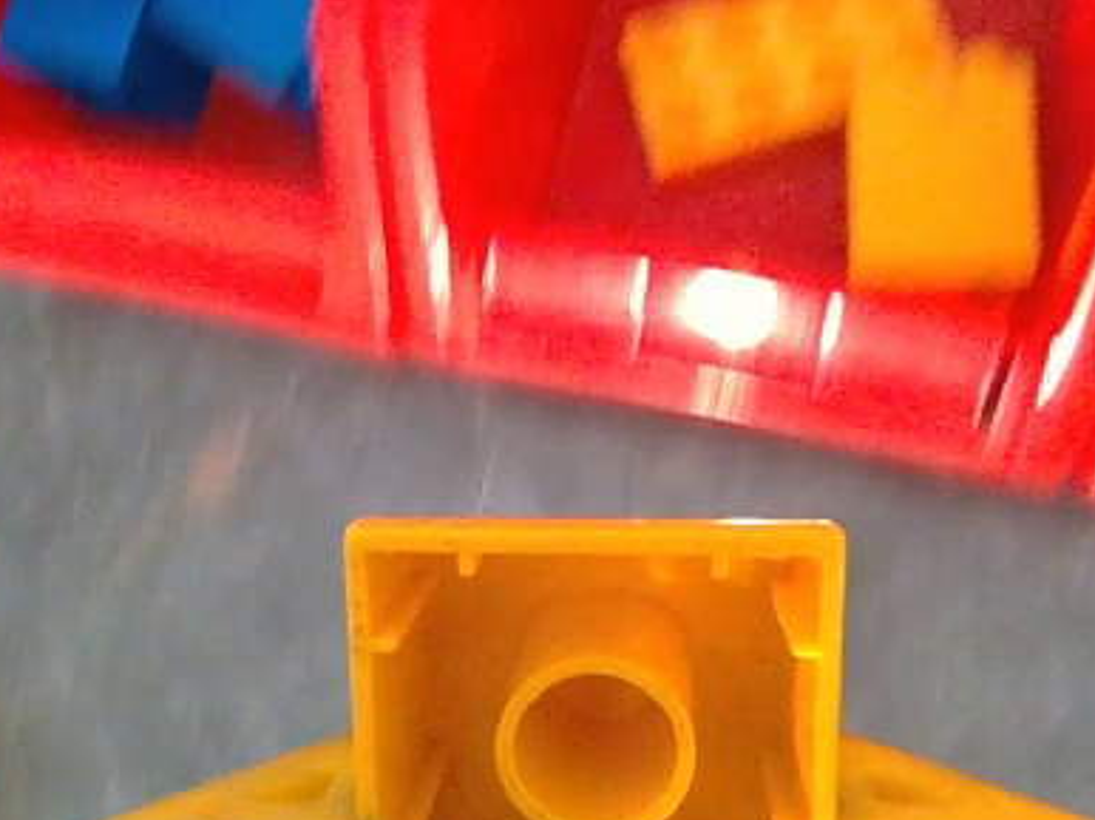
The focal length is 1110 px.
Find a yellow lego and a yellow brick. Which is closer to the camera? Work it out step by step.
Yellow lego: at (738, 69), depth ≈ 22.7 cm
Yellow brick: at (946, 214), depth ≈ 19.3 cm
Comparison: 19.3 < 22.7
Answer: yellow brick
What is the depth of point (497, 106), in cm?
20.1
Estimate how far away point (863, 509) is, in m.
0.218
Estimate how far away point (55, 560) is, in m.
0.244
